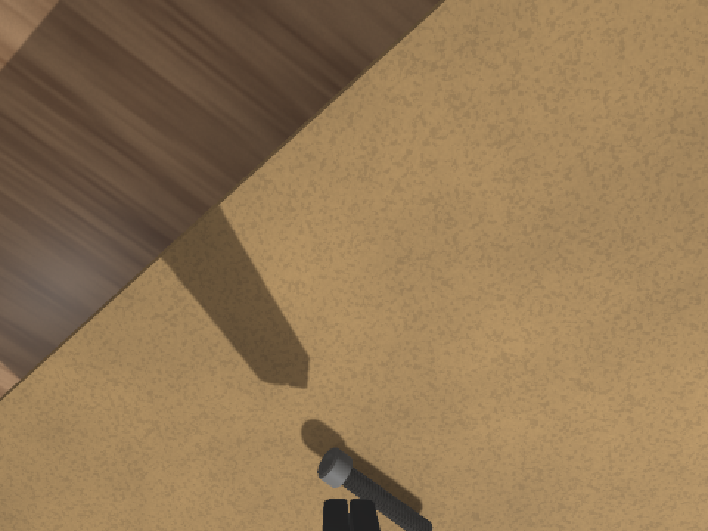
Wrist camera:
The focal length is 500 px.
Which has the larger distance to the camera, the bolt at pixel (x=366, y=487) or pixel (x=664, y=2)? The bolt at pixel (x=366, y=487).
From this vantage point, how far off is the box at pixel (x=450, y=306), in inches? 5.0 inches.
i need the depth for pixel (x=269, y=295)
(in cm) 12.6 centimetres.
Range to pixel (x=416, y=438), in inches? 5.5 inches.
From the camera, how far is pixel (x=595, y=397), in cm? 13.4 centimetres.
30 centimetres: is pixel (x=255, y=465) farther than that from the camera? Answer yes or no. No.
